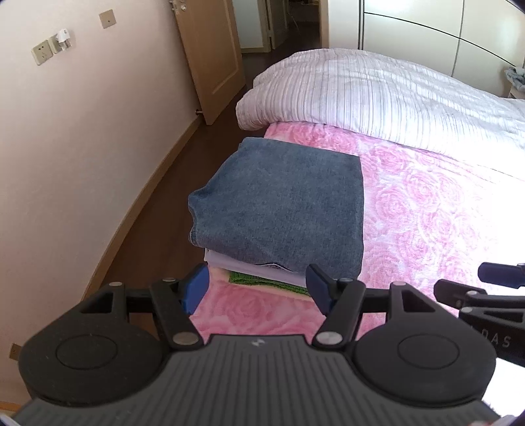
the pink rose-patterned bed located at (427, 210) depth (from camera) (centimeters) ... 55.0
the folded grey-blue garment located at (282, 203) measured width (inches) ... 10.8
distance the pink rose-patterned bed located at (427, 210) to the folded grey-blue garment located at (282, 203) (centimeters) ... 45.4
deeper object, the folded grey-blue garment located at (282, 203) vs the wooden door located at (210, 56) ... wooden door
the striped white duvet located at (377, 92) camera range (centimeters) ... 66.6
